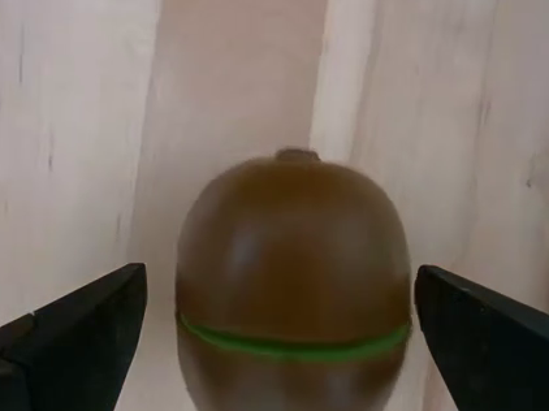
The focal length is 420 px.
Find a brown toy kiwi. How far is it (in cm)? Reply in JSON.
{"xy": [294, 269], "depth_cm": 7.5}
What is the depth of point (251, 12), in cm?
11.6
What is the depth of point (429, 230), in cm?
11.4
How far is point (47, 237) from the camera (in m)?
0.116
